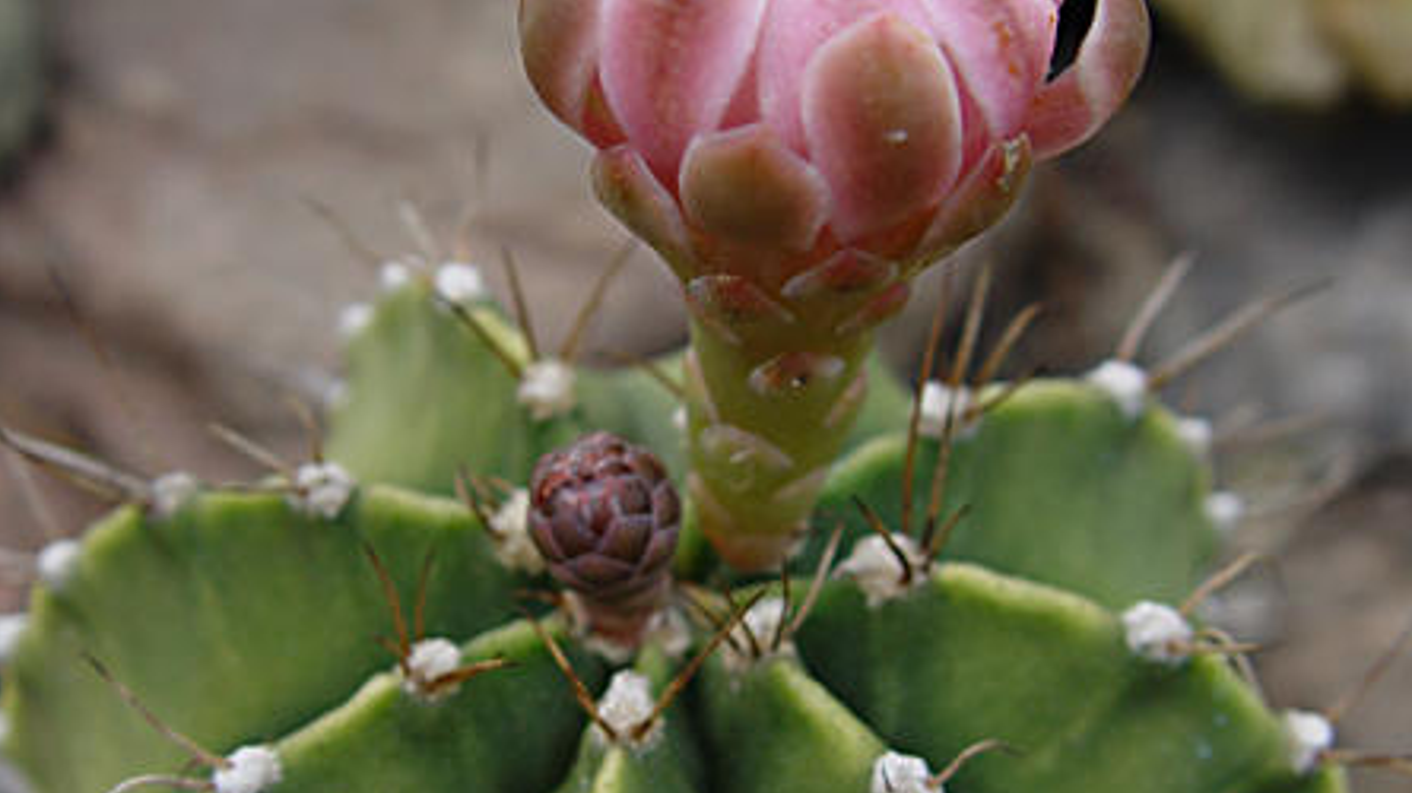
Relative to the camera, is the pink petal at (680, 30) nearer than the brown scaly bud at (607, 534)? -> yes
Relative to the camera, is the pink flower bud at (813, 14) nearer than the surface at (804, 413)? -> yes
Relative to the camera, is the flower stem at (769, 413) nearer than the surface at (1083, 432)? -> yes
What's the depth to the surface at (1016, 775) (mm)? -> 152 mm
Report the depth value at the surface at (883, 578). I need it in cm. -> 15.0 cm
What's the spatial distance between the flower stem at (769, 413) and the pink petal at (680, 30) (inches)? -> 1.0 in
